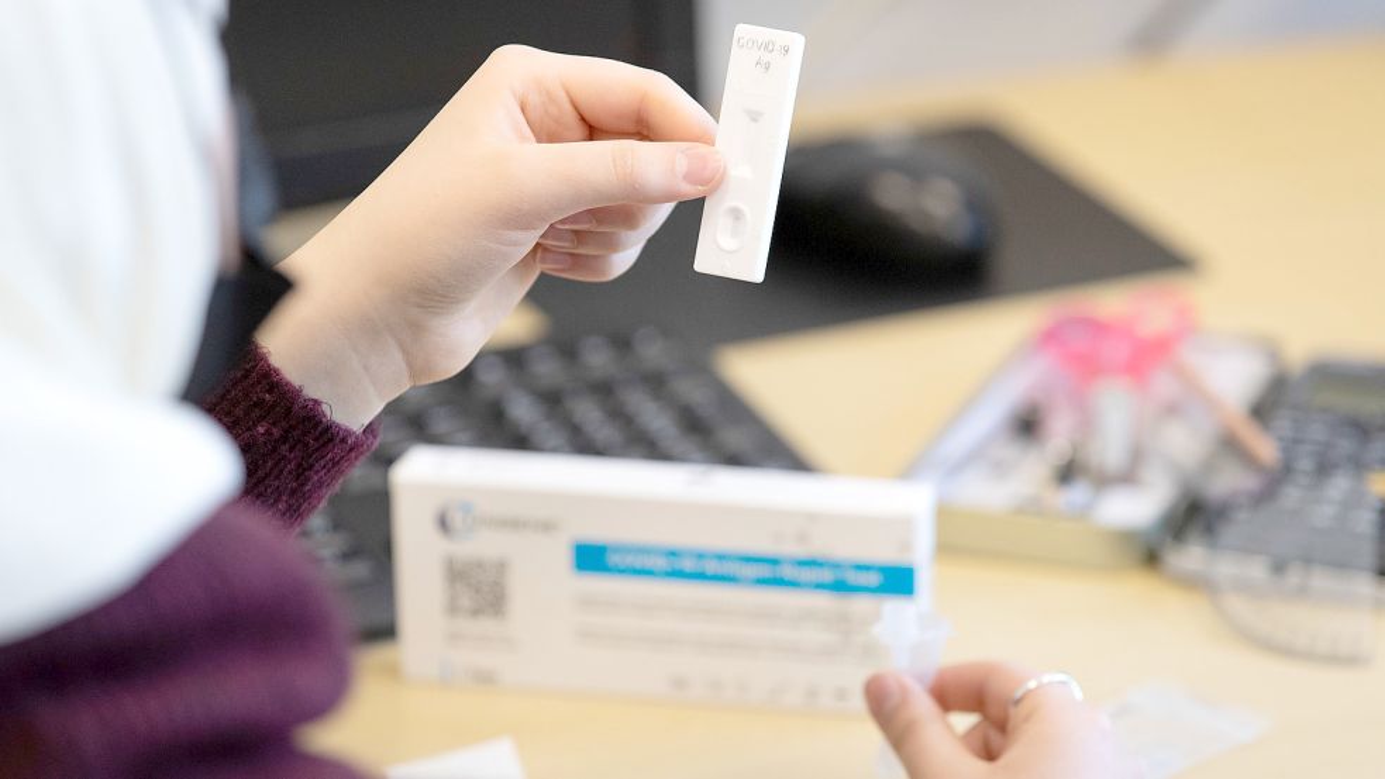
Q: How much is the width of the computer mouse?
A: I'd say 6.2 cm.
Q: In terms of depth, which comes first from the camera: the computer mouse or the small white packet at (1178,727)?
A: Looks like the small white packet.
